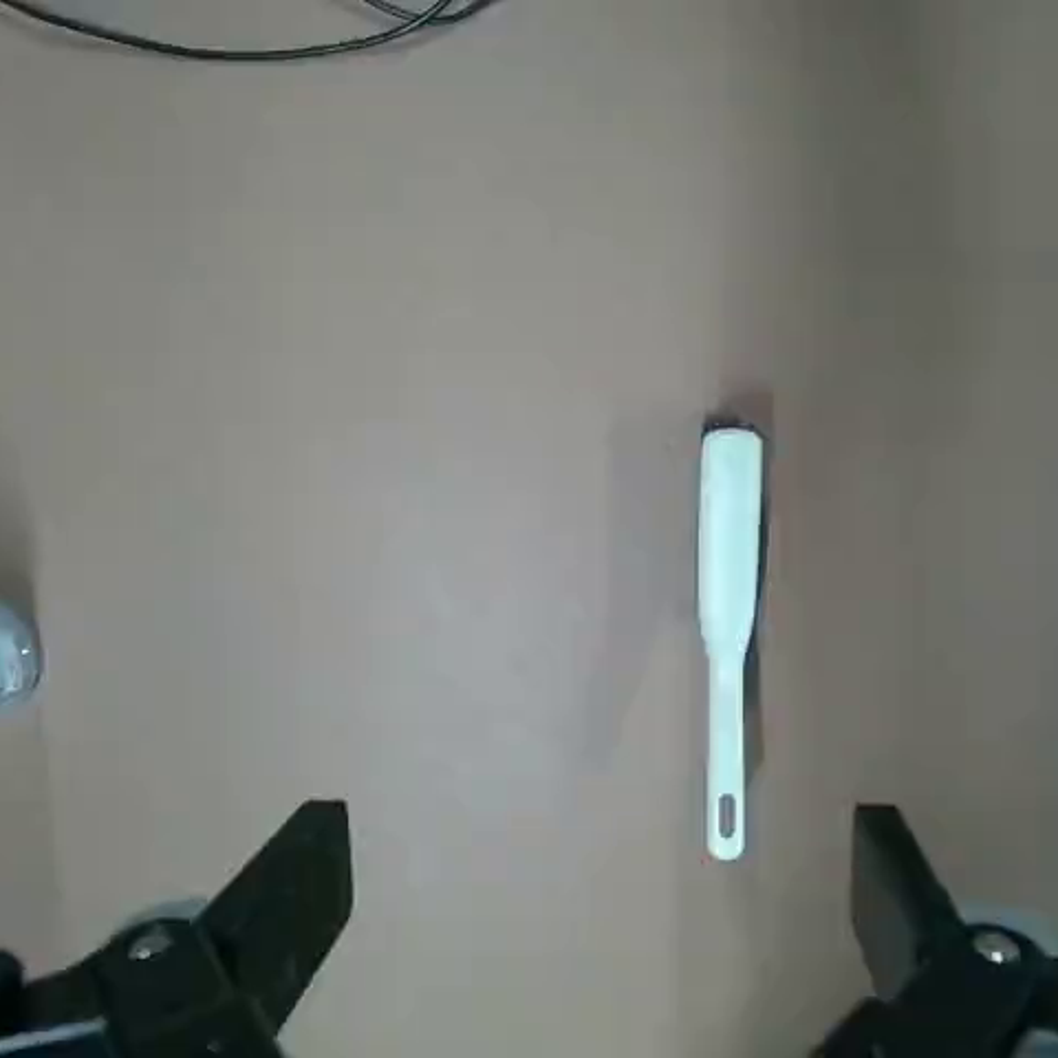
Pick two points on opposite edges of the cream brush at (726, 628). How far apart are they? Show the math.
Actual size ≈ 27.4 cm
Edges: (718, 858), (734, 426)
Size in pixels = √((734 - 718)² + (858 - 426)²) = 432 px
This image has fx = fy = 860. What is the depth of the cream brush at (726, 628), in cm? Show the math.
Depth = focal length · actual size / size in pixels = 860 · 27.4 / 432 = 54.5 cm
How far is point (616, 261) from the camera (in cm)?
58.2
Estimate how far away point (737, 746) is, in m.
0.55
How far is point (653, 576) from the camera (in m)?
0.61
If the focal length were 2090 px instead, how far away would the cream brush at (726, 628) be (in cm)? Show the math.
Depth = focal length · actual size / size in pixels = 2090 · 27.4 / 432 = 132.6 cm
